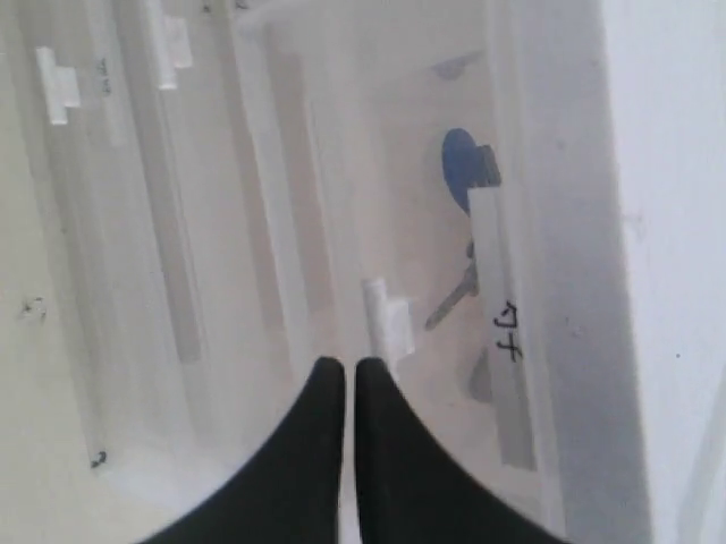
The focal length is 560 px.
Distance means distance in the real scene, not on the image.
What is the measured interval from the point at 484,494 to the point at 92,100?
244 millimetres

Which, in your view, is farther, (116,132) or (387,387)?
(116,132)

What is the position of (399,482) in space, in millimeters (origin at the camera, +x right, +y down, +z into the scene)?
(5, 30, 73)

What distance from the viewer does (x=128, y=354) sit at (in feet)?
0.906

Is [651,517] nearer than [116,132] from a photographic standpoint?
Yes

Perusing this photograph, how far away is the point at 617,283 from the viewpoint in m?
0.108

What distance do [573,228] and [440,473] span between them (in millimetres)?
57

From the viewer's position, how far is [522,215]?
0.117 metres

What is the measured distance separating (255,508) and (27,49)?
0.252 meters

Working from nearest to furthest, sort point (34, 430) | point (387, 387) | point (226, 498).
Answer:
1. point (226, 498)
2. point (387, 387)
3. point (34, 430)

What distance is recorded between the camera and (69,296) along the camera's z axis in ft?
0.839

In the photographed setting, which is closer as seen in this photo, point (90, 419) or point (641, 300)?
point (641, 300)

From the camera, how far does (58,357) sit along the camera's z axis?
0.823ft

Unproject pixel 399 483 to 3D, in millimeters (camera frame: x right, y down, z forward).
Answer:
(5, 30, 72)

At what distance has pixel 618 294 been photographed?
10.8 centimetres

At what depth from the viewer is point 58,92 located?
0.251 meters

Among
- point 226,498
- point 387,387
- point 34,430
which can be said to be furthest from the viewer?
point 34,430

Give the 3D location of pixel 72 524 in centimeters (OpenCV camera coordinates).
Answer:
(-12.9, 12.3, 25.2)

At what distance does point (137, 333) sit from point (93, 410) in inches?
1.56

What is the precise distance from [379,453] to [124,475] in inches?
9.40

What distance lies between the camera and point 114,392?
0.887 ft

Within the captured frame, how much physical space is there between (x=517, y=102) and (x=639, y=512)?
0.087 meters

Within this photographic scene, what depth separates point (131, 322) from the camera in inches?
10.87
